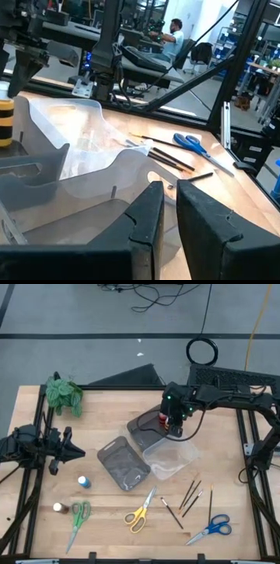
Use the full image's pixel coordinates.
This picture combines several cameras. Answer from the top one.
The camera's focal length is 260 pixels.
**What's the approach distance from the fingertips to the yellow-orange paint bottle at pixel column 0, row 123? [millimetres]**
297 millimetres.

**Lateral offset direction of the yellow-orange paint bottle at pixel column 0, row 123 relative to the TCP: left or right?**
Left.

